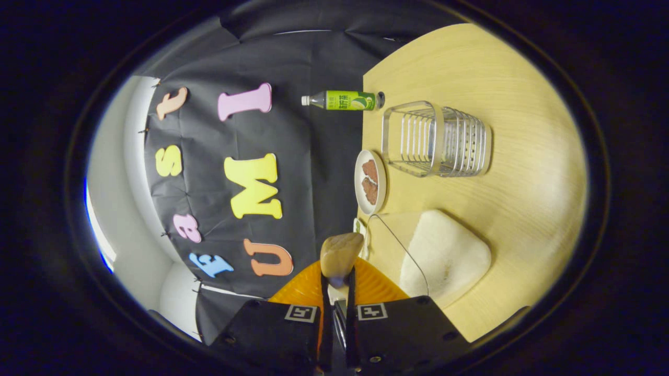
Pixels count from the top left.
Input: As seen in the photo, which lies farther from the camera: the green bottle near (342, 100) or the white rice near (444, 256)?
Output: The green bottle.
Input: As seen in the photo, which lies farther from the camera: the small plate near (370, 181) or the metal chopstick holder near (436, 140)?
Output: The small plate.
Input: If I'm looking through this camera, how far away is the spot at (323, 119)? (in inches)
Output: 26.9 in.
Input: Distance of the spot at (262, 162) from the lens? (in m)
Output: 0.736 m.
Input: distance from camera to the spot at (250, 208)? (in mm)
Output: 788 mm.
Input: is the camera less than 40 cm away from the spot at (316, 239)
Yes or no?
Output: No.
